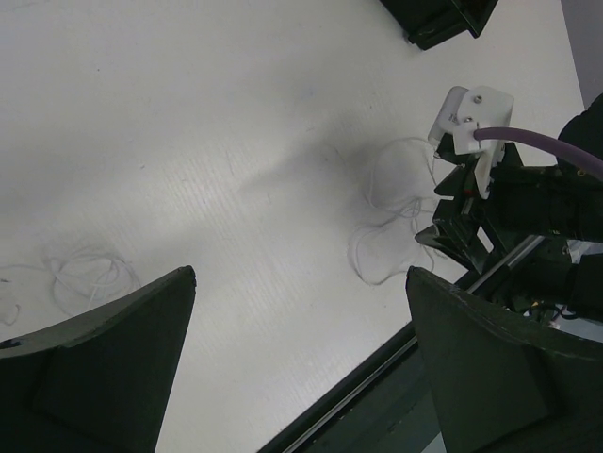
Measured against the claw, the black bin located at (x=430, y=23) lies right.
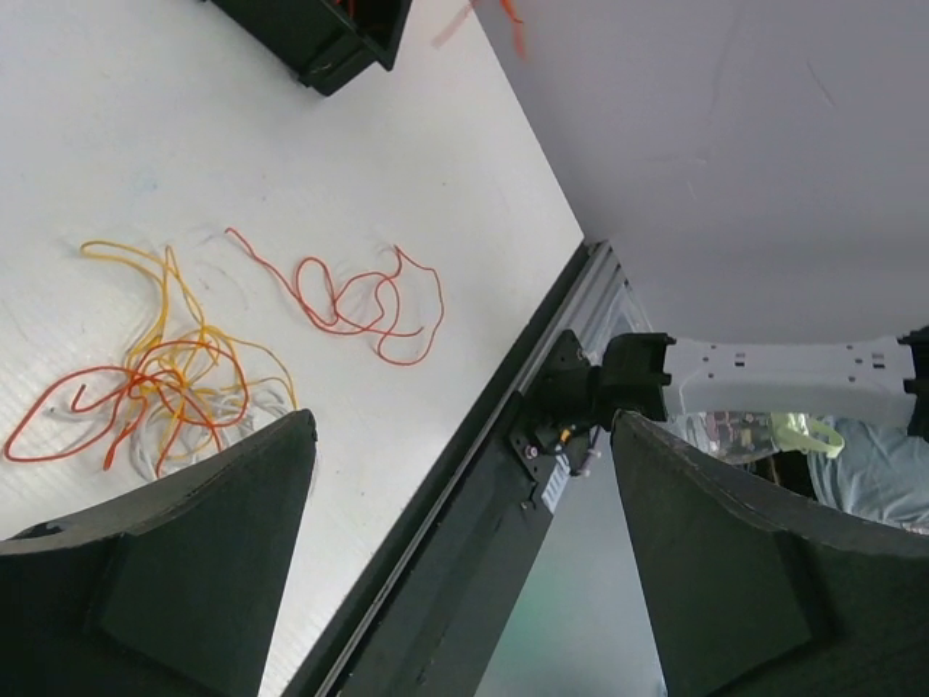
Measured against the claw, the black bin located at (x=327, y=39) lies left.
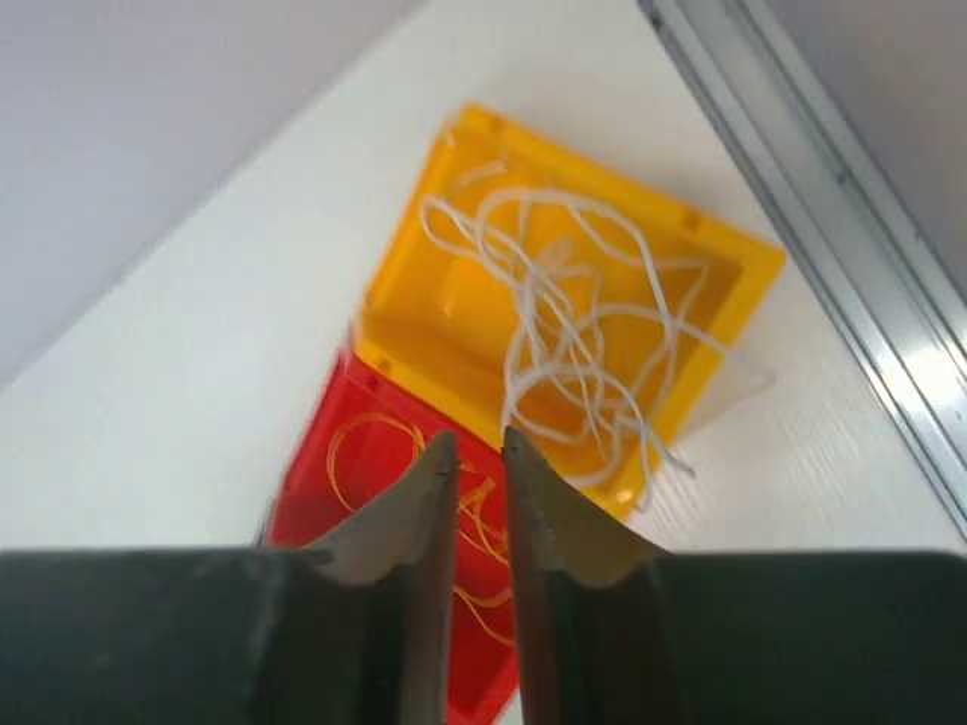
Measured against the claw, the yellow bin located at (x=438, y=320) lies left.
